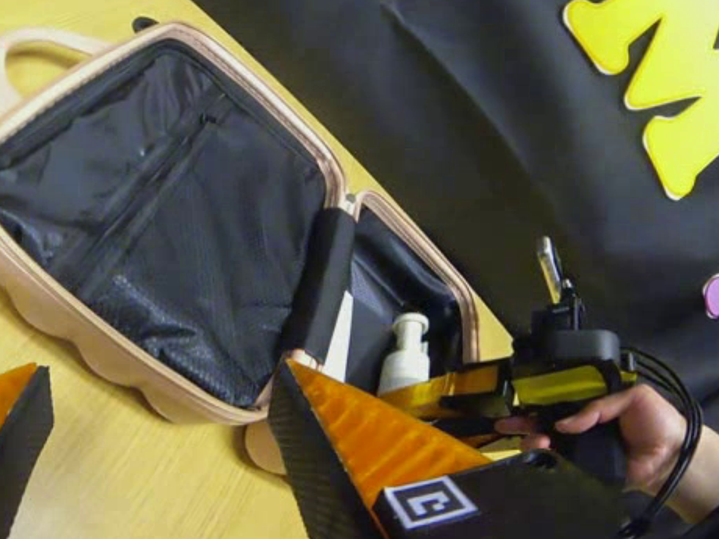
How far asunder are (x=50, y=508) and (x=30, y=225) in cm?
16.5

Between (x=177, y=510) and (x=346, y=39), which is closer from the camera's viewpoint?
(x=177, y=510)

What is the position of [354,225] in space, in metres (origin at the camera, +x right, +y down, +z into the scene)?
(-0.004, -0.039, 0.402)

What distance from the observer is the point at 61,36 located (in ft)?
0.841

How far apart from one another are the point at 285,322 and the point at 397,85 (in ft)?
1.268

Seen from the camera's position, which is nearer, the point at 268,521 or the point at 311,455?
the point at 311,455

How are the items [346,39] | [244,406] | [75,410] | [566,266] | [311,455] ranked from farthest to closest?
[566,266], [346,39], [244,406], [75,410], [311,455]

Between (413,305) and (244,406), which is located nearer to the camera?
(244,406)

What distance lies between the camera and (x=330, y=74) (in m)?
0.556

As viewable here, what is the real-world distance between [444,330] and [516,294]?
1.128 feet

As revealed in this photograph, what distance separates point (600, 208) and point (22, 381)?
72.5 cm

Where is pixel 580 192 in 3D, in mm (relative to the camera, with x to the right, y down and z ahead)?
(321, -98, 649)

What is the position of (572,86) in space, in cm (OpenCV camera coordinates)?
(28.2, -22.4, 53.8)

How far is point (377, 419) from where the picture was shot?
4.91 inches

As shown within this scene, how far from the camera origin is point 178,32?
32.7 cm

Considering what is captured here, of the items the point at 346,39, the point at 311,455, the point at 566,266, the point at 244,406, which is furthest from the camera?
the point at 566,266

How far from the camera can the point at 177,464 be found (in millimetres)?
262

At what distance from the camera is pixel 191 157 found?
11.88 inches

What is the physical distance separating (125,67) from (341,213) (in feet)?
0.687

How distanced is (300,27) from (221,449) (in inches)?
19.65

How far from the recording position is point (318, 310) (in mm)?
319

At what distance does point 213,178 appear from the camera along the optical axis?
1.028ft

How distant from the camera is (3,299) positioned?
0.666 feet
